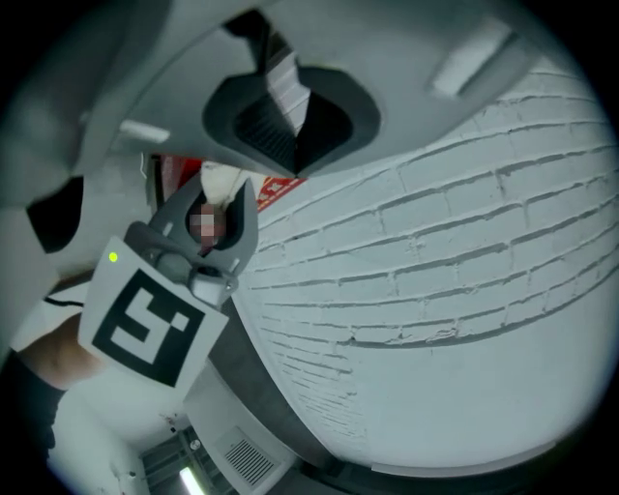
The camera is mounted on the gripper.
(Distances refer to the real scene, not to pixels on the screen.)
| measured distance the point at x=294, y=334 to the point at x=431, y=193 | 540 millimeters. |
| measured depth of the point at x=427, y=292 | 230 millimeters. |
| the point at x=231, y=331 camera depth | 540 millimeters. |
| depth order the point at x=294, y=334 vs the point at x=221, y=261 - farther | The point at x=294, y=334. |
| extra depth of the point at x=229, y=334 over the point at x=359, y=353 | 194 millimeters. |
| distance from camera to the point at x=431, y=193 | 197 millimeters. |
